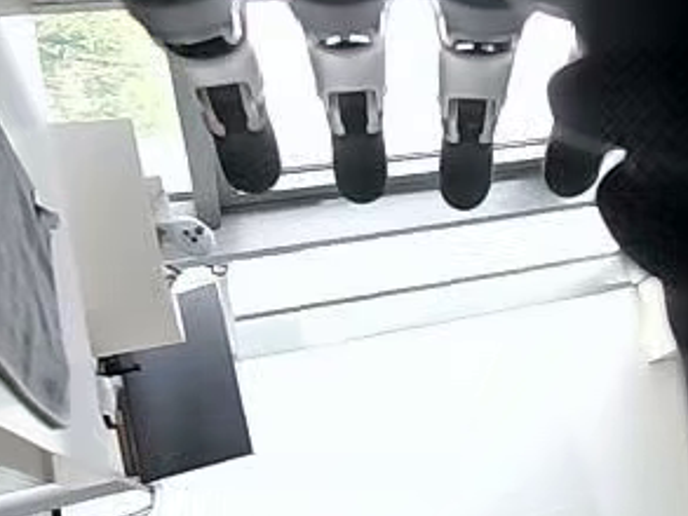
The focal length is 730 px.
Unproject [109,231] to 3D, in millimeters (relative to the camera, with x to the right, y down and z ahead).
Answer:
(-289, -29, 987)

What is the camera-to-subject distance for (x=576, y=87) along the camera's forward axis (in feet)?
0.20

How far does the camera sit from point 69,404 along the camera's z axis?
2.051 feet

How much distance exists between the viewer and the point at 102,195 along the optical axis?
39.25 inches

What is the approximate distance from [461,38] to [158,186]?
0.91m

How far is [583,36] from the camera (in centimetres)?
6.1

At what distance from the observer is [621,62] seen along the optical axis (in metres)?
0.06

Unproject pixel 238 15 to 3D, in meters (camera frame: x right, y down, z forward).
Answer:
(-0.017, -0.041, 0.134)

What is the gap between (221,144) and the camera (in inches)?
7.19

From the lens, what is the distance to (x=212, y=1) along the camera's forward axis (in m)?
0.11

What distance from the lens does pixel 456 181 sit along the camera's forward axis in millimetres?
193

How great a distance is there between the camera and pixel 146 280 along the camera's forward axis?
0.98 meters

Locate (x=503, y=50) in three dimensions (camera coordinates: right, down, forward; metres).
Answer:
(0.030, -0.039, 0.141)
